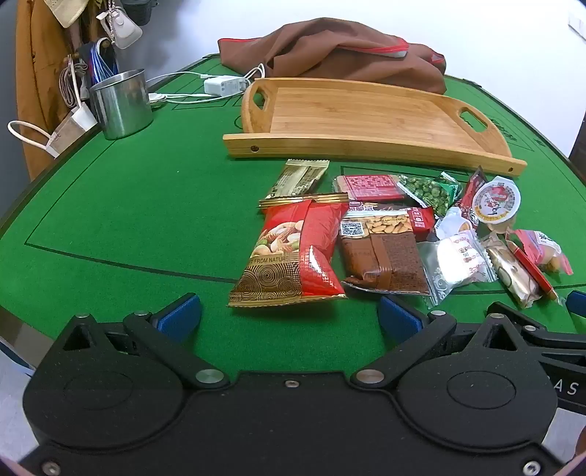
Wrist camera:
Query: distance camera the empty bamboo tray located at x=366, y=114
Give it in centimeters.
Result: 35.4 cm
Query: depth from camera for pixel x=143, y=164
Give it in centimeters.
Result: 27.8 cm
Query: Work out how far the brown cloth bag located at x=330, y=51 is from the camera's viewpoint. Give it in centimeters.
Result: 39.0 cm
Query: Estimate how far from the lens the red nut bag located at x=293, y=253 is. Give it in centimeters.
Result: 14.0 cm
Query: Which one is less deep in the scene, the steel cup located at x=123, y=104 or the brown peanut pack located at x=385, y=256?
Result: the brown peanut pack
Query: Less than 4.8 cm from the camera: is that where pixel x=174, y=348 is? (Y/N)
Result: N
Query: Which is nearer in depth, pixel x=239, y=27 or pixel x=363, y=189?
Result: pixel x=363, y=189
